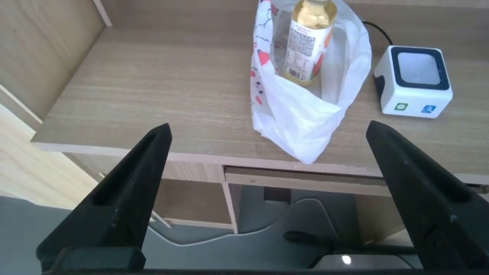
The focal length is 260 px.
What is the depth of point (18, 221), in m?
1.056
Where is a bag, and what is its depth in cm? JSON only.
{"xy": [298, 113], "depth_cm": 31.0}
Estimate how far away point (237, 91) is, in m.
0.460
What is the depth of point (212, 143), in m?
0.398
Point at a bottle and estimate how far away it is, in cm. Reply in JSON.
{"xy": [315, 12], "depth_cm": 35.6}
